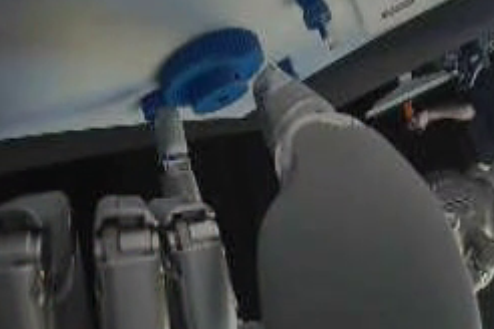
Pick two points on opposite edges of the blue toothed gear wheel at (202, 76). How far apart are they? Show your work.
Real span: about 6.0 cm
Edge pixels: (160, 98), (260, 47)
Span in pixels = sqrt((260 - 160)^2 + (98 - 47)^2) = 112 px
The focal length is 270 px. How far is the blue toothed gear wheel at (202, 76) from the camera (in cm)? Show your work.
Distance from the camera = focal length * real span / span in pixels = 270 * 6.0 / 112 = 14.5 cm
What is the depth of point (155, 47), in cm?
11.9
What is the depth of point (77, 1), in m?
0.071
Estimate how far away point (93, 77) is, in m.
0.116
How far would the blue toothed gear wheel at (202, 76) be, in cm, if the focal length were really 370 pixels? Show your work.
Distance from the camera = focal length * real span / span in pixels = 370 * 6.0 / 112 = 19.8 cm
